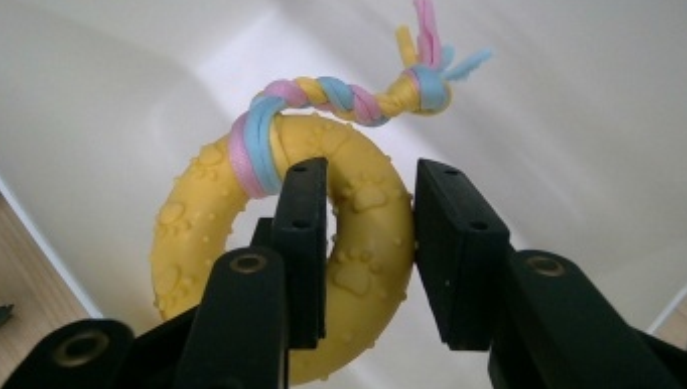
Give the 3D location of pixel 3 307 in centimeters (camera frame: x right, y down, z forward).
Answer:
(-17.4, 5.8, 22.1)

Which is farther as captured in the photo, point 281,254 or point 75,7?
point 75,7

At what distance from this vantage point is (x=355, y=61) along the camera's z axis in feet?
0.869

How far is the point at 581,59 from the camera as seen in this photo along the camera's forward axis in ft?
0.597

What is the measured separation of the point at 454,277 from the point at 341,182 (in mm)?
35

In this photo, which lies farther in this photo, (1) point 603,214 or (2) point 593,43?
(1) point 603,214

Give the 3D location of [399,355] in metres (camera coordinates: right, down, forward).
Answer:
(0.029, 0.083, 0.230)

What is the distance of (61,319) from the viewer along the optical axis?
0.238 metres

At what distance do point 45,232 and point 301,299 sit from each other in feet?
0.197

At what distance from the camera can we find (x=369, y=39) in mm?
265

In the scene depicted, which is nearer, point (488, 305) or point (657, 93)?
point (488, 305)

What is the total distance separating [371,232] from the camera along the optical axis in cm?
9.6

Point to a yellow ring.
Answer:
(367,273)

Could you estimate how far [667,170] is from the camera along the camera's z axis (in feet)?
0.597

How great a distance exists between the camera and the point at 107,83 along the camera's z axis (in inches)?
8.56

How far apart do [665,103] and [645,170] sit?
3.8 cm

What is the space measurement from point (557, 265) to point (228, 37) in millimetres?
244

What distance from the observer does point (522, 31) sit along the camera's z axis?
0.641 feet
